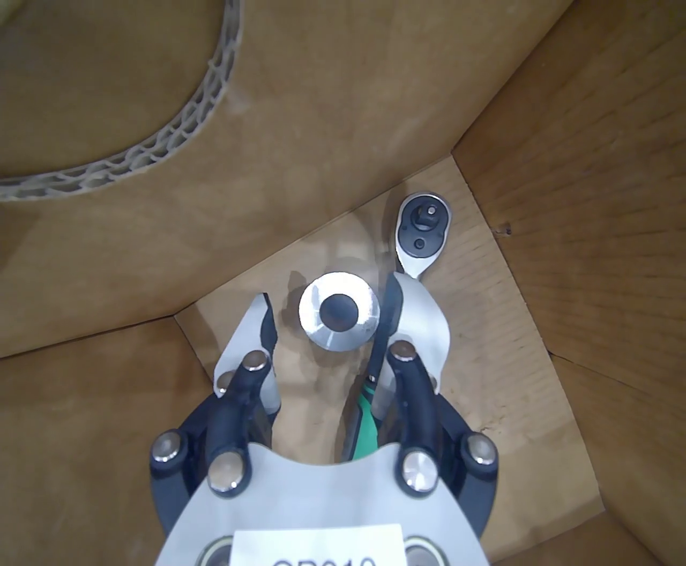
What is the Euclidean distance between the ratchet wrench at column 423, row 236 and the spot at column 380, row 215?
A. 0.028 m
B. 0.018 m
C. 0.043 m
C.
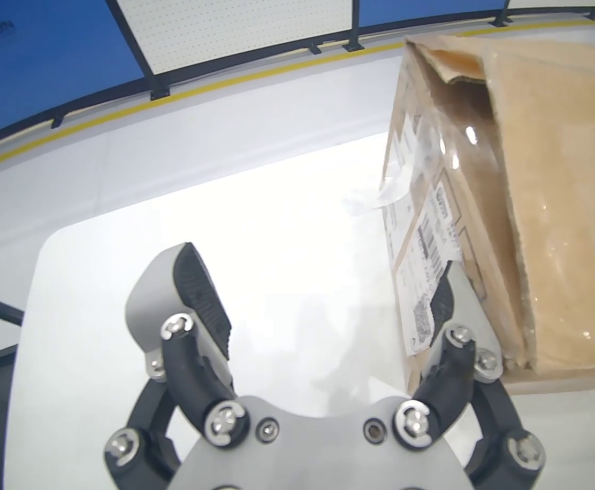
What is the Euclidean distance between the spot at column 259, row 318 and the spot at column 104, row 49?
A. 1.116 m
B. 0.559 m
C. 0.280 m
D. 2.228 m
D.
